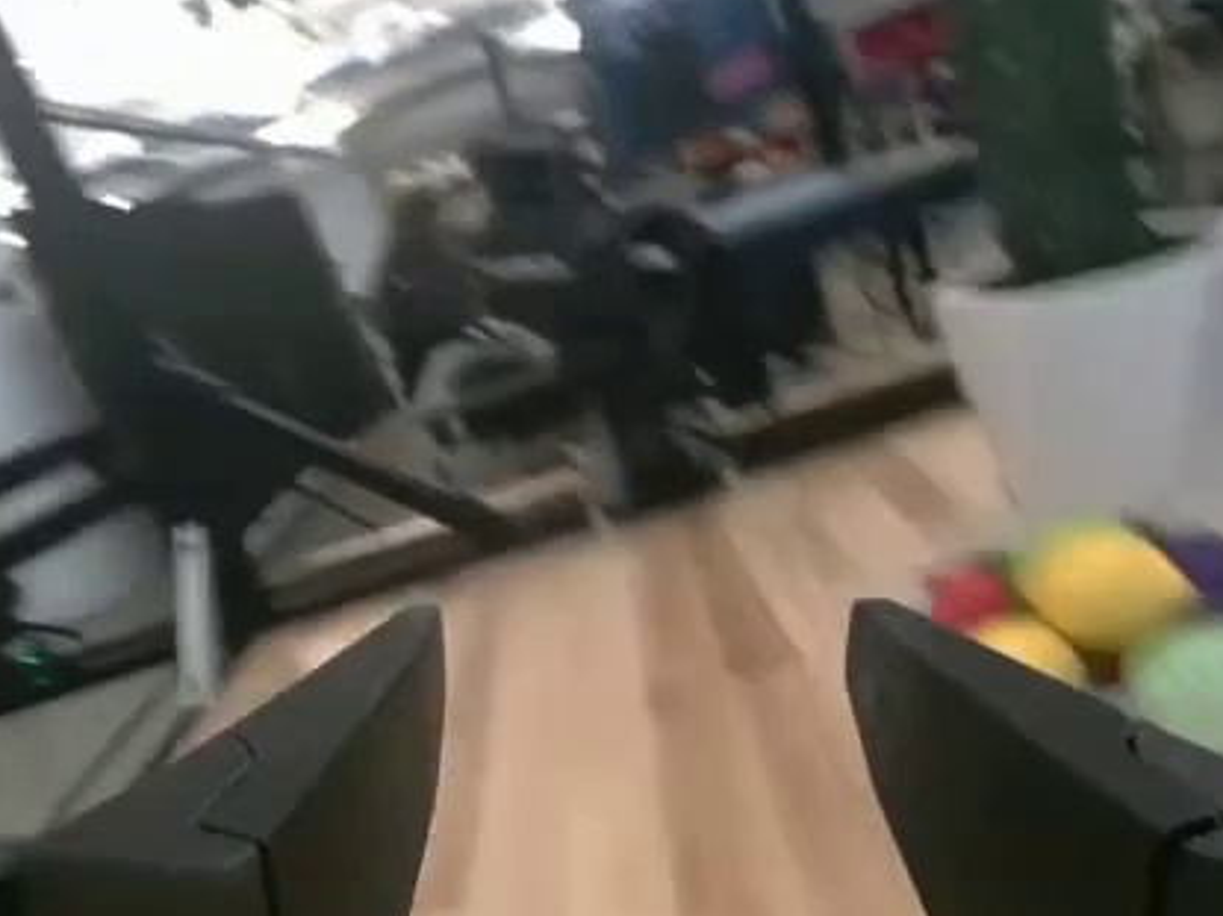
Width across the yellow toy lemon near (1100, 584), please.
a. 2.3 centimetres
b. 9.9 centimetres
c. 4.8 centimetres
c
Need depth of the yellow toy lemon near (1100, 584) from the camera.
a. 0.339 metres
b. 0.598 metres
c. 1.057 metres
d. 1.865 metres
a
